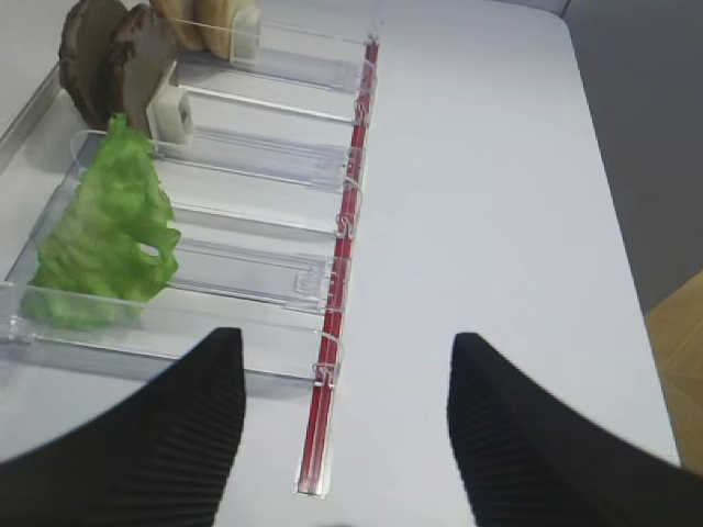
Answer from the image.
Which of pixel x=185, y=423 or pixel x=523, y=71 is the shorter distance from the camera? pixel x=185, y=423
Quick one: depth of pixel x=115, y=433? approx. 7 cm
Along the viewing direction, how far away is pixel x=20, y=299? approx. 30 cm
What distance is there between pixel x=185, y=423 and pixel x=115, y=433? approx. 1 cm
Given 20 cm, is pixel x=386, y=94 nearer the camera than that? (yes/no) no
